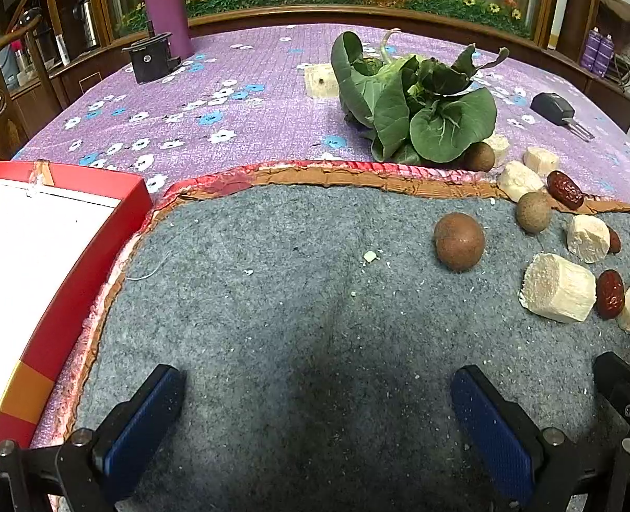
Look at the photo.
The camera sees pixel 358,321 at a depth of 4.8 inches.
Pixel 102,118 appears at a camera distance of 11.4 inches.
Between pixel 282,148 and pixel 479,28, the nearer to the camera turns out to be pixel 282,148.
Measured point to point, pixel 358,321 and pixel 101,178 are 6.7 inches apart.
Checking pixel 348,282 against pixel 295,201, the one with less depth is pixel 348,282.
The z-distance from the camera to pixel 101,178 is 6.4 inches.
